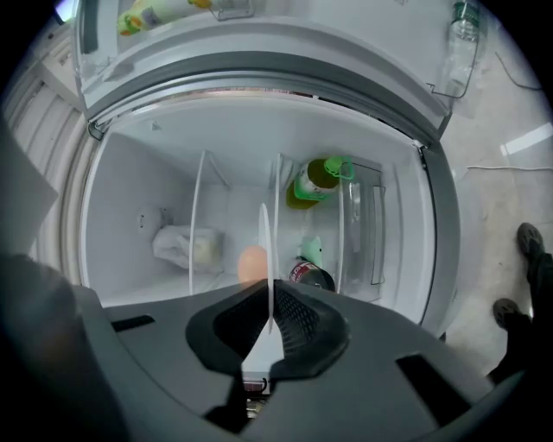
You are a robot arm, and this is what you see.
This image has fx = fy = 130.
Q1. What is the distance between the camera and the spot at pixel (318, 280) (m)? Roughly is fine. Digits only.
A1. 0.30

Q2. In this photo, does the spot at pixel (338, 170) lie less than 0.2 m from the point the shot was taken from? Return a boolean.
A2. False

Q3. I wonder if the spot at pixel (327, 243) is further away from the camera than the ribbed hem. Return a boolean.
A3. No ribbed hem in this image.

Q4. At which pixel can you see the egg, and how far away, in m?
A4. (251, 262), 0.14 m

